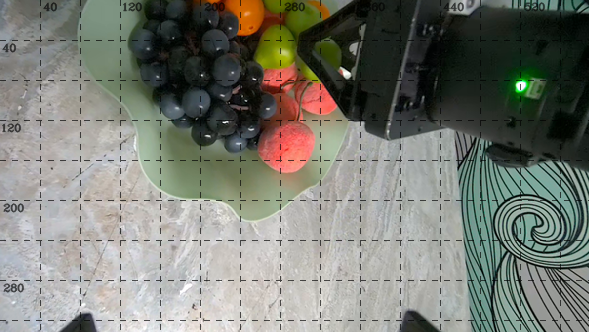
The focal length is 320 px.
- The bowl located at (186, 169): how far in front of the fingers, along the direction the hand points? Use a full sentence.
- Ignoring sideways offset, the bowl located at (186, 169) is ahead of the fingertips along the gripper's pointing direction by 4.8 in.
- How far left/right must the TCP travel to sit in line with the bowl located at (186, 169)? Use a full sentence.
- Seen from the wrist camera, the bowl located at (186, 169) is offset from the fingertips by 1.6 in to the left.
